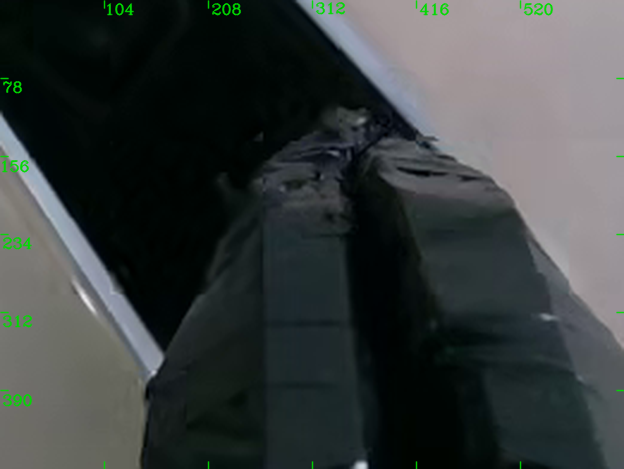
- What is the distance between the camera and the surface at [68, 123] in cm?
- 15.1 cm.
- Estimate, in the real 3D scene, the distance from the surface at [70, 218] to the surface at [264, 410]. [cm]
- 9.5 cm.
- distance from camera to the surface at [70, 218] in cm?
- 14.7 cm.
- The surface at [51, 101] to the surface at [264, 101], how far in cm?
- 3.5 cm.
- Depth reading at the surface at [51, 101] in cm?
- 15.2 cm.
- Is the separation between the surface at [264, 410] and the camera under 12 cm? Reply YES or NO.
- YES.
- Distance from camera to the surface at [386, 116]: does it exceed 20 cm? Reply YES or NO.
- NO.
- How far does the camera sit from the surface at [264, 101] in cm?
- 15.3 cm.
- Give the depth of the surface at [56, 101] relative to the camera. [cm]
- 15.2 cm.
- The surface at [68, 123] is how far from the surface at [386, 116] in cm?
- 5.2 cm.
